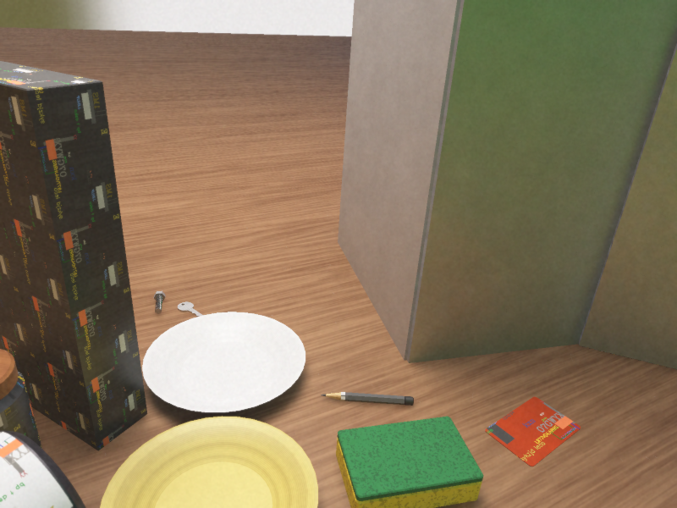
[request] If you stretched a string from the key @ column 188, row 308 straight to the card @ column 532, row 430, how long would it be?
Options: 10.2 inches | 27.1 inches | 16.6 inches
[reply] 16.6 inches
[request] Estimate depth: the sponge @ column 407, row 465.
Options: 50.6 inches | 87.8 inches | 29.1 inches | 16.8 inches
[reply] 16.8 inches
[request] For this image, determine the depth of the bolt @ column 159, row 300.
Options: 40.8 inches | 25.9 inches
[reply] 25.9 inches
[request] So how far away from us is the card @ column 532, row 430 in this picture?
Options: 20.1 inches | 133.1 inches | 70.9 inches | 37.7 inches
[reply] 20.1 inches
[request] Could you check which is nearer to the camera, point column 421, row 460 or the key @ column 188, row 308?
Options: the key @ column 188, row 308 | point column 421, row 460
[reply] point column 421, row 460
